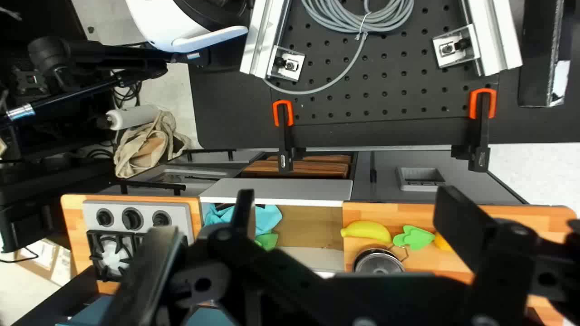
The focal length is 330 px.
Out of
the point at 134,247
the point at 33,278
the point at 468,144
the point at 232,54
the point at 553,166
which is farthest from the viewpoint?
the point at 33,278

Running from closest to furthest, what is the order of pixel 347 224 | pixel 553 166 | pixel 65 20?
pixel 347 224
pixel 553 166
pixel 65 20

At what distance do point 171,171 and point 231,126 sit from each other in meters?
0.761

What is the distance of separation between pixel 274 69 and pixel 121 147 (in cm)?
132.6

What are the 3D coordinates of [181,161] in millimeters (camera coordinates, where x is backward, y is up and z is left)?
(-1368, 12, 447)

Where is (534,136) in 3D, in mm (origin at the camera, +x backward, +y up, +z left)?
(-452, 37, -332)

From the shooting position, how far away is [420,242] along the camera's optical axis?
62.5 cm

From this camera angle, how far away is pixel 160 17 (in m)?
0.439

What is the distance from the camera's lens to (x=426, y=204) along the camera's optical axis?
635mm

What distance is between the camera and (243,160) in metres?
1.252

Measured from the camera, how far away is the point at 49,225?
4.941 feet

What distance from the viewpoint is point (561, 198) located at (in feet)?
3.647

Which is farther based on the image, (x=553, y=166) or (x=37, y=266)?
(x=37, y=266)

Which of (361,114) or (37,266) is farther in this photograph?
(37,266)

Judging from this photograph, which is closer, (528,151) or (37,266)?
(528,151)

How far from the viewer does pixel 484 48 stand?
42.2 centimetres

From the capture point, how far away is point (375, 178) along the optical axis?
83.3cm

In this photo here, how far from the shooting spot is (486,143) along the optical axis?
0.434 metres

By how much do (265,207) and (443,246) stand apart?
0.400 meters

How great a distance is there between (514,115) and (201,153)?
1.118m

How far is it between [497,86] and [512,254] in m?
0.440

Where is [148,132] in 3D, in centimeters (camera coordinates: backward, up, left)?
(-156.8, 14.8, 66.6)

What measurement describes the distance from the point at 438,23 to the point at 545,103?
167 mm
